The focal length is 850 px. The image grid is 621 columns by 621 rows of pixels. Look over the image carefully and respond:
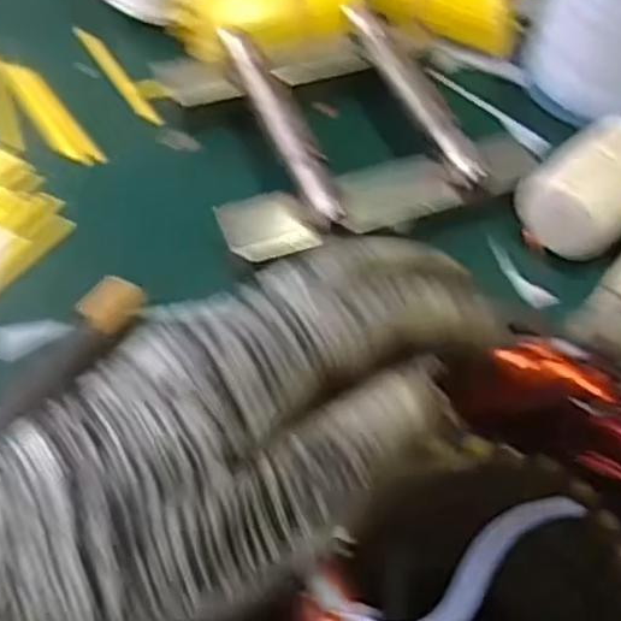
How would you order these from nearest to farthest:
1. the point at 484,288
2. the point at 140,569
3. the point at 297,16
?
the point at 140,569 < the point at 484,288 < the point at 297,16

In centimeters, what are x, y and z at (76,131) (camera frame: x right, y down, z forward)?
(-15.2, -11.7, 55.9)

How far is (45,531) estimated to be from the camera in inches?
6.95

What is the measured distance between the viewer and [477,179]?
0.501 meters

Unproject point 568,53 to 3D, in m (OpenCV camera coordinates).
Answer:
(0.182, -0.181, 0.581)

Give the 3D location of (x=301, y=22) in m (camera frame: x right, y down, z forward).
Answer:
(-0.006, -0.201, 0.584)

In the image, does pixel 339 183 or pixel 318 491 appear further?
pixel 339 183

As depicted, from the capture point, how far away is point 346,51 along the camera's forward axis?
57.6 centimetres

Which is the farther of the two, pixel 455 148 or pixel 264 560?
pixel 455 148

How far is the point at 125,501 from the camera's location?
0.177 meters

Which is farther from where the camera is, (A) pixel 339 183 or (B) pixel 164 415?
(A) pixel 339 183

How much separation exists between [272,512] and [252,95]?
39.3 cm

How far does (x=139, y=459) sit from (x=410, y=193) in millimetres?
344

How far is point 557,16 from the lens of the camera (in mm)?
570

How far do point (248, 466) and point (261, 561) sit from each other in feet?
0.066

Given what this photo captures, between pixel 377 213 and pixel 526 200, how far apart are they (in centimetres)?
9.1

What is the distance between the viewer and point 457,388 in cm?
25.4

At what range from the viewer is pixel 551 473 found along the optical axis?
0.868 ft

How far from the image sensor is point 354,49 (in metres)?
0.577

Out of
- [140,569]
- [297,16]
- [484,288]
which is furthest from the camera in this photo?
[297,16]

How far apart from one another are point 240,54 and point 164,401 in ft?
1.336

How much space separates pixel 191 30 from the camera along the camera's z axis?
0.589 meters
